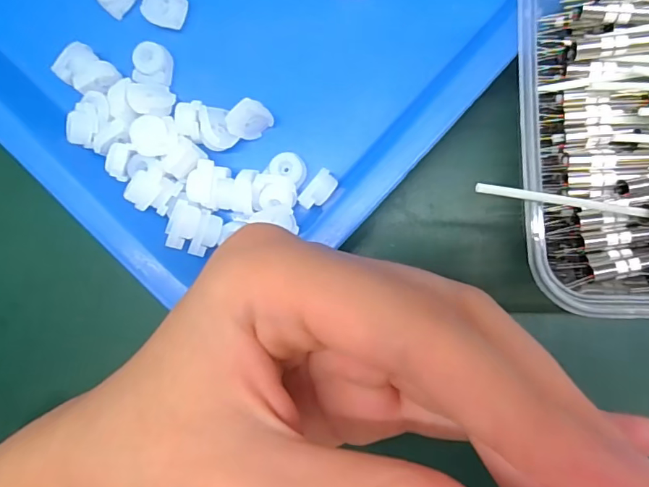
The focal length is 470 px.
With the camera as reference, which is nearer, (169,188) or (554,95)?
(554,95)

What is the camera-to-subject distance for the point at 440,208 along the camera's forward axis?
0.198 m

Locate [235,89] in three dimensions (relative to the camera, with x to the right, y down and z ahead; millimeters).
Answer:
(-41, -71, 215)

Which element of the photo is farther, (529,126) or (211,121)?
(211,121)

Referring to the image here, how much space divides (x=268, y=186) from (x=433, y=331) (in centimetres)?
13.1

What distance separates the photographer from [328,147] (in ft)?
0.673

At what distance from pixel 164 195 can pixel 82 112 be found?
0.178ft

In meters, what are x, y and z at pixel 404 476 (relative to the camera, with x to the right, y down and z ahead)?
(0.014, 0.040, 0.079)

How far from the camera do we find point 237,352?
3.80 inches

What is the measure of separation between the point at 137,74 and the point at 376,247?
130 millimetres

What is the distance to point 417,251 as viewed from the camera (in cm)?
20.2

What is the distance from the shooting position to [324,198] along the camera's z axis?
0.192 metres

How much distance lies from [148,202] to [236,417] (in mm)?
127

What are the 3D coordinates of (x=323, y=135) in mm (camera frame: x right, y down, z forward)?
(-1, -48, 207)

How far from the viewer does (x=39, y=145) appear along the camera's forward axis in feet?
0.657

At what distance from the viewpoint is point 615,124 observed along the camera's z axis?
153 mm

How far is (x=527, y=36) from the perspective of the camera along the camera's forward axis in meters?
0.137

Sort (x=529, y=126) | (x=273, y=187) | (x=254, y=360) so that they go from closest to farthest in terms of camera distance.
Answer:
(x=254, y=360)
(x=529, y=126)
(x=273, y=187)

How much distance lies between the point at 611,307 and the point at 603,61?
0.083 metres

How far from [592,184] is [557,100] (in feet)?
0.102

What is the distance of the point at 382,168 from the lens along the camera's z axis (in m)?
0.177

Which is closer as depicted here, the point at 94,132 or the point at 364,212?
the point at 364,212

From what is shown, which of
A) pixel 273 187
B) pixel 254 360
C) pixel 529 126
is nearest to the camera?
pixel 254 360
